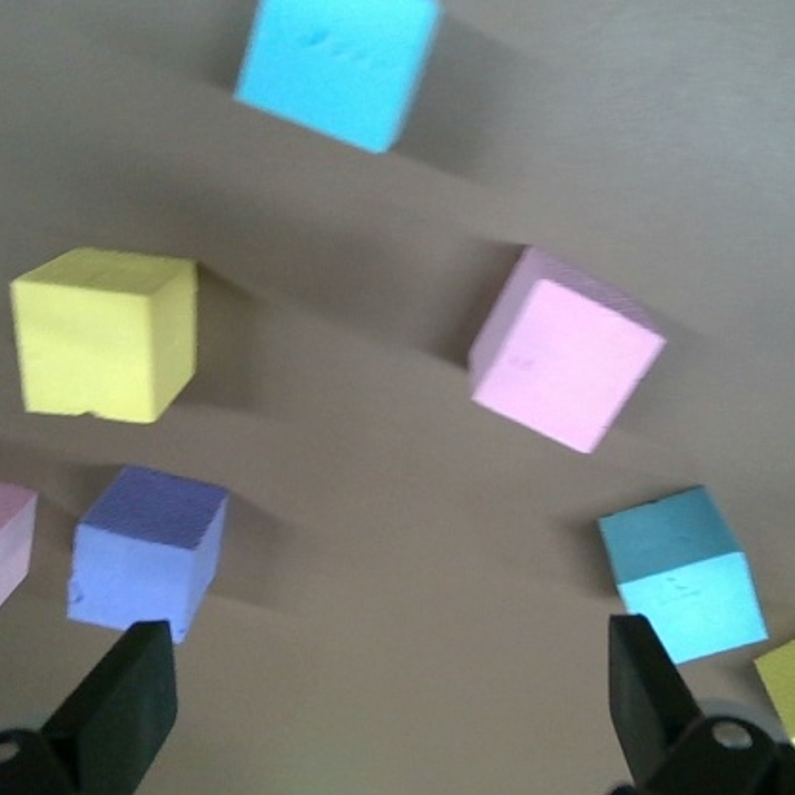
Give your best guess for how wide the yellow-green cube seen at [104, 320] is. 7.9 cm
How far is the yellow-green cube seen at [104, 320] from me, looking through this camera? 31.6 cm
